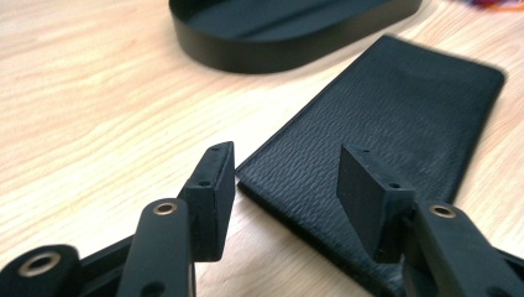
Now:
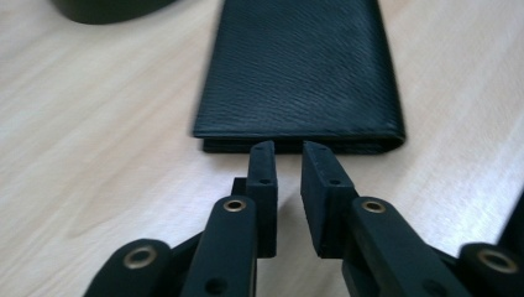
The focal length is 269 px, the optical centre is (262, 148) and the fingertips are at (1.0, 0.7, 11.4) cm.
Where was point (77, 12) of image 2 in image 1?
[203, 56]
